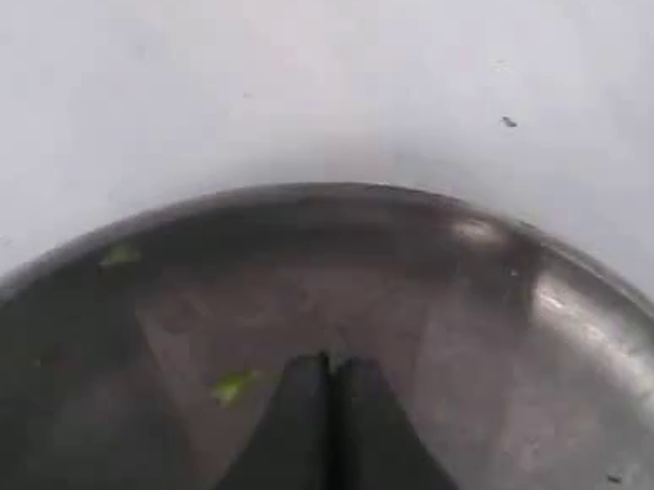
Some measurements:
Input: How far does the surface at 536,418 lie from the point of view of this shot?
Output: 0.203 m.
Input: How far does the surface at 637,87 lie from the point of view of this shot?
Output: 0.250 m.
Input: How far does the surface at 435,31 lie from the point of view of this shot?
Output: 0.227 m.
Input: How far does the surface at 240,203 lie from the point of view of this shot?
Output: 0.189 m.
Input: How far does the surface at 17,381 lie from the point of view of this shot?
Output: 0.166 m.
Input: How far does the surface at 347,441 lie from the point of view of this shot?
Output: 0.093 m.
